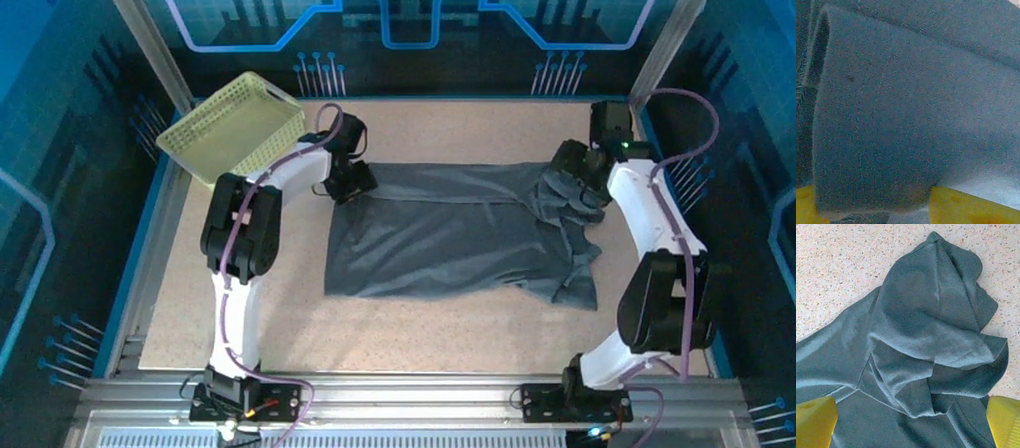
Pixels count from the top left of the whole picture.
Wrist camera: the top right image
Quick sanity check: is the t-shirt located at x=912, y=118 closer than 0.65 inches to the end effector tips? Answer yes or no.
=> No.
